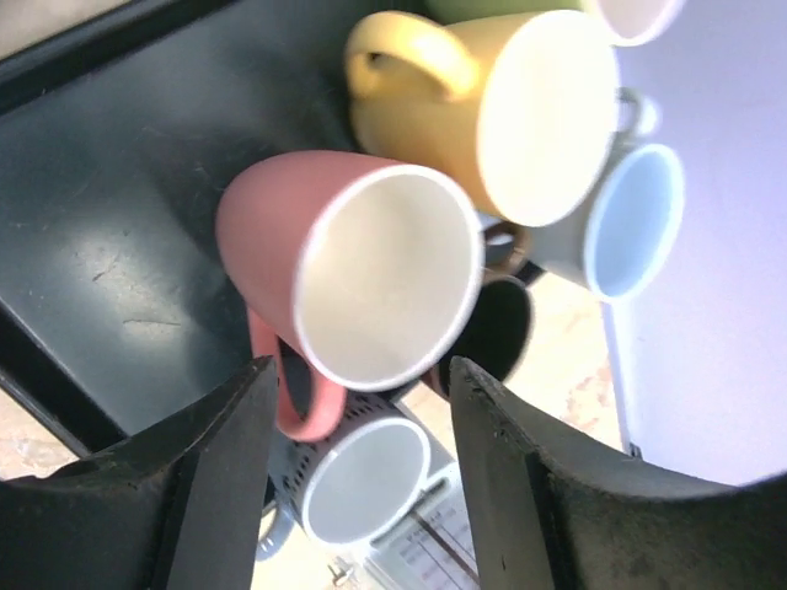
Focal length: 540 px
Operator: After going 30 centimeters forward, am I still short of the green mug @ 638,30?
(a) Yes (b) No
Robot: (b)
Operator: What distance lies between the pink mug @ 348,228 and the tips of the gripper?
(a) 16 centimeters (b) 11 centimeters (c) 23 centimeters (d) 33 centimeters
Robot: (b)
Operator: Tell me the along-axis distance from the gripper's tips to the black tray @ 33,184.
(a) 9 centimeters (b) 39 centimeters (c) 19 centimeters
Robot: (a)
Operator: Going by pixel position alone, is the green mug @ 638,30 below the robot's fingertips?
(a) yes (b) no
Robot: (b)
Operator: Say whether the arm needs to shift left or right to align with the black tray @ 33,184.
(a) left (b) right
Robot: (a)
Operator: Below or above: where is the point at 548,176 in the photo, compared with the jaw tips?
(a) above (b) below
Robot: (a)
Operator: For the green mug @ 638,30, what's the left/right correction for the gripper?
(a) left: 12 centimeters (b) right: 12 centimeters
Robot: (b)
